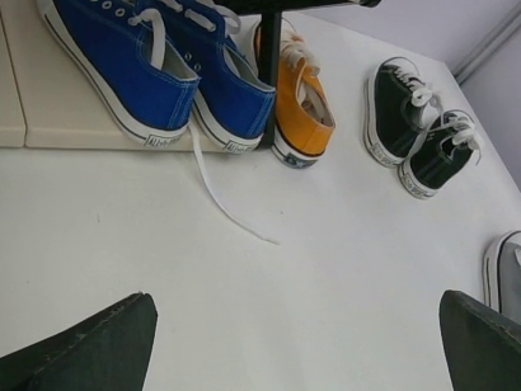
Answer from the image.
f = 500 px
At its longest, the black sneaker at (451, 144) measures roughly 13.6 cm.
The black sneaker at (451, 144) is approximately 6.5 cm in width.
